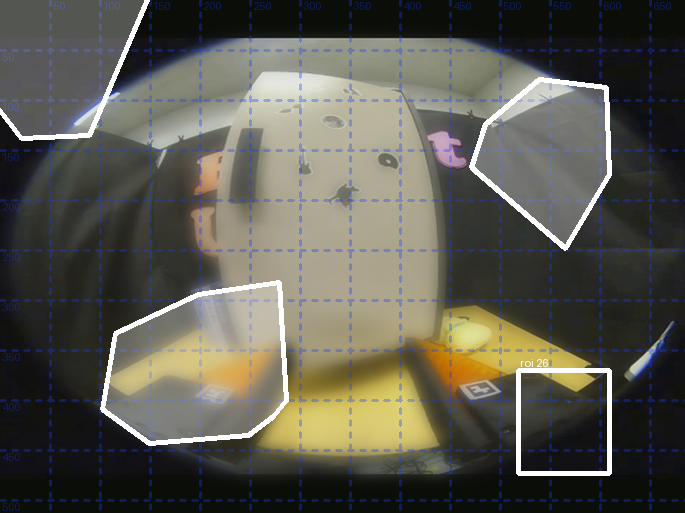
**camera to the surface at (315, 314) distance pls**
35.2 cm.

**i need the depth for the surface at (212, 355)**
60.0 cm.

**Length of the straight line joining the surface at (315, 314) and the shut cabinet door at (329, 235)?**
14.2 cm.

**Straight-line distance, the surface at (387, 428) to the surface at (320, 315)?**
27.8 cm.

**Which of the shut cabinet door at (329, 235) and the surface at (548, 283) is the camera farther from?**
The surface at (548, 283).

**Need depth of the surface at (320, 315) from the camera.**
35.5 cm.

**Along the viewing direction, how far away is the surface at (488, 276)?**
101.7 cm.

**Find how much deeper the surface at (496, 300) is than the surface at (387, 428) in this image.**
71.3 cm.

